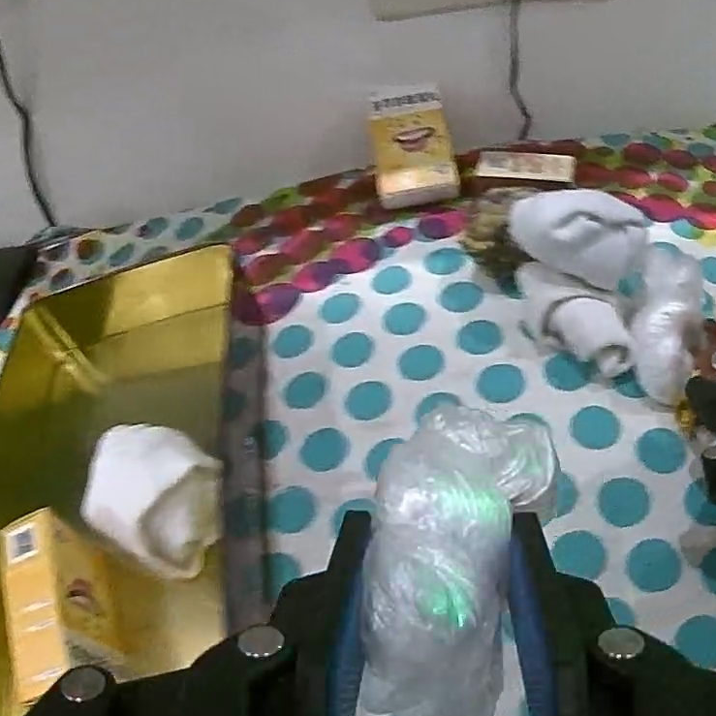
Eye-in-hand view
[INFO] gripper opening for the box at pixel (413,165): 5.1 centimeters
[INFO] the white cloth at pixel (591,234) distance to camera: 25.7 centimeters
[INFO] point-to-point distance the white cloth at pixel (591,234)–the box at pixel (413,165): 15.7 centimeters
